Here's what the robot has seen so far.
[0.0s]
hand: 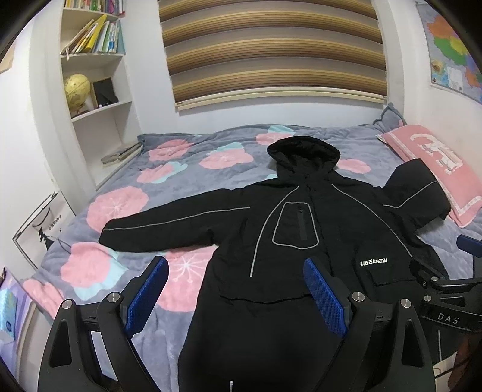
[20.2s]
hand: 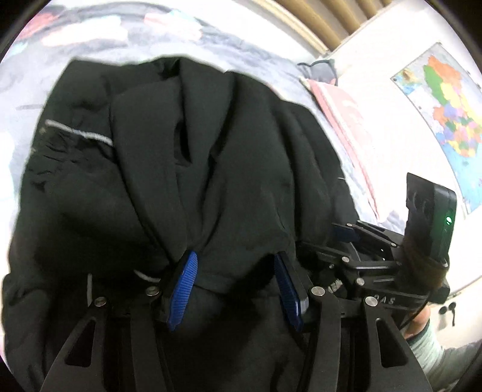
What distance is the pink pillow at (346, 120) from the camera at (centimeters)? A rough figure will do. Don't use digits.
sixty-three centimetres
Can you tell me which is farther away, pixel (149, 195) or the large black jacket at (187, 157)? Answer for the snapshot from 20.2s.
the large black jacket at (187, 157)
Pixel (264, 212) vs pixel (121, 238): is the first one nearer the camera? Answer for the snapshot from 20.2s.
no
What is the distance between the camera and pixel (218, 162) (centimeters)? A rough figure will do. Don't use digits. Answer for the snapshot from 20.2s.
fourteen centimetres
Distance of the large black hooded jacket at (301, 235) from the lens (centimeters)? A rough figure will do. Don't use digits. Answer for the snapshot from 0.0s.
thirty-nine centimetres
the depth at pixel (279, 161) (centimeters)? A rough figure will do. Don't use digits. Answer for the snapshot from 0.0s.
sixty-four centimetres
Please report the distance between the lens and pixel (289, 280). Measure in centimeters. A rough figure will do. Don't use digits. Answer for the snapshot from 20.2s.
nine centimetres
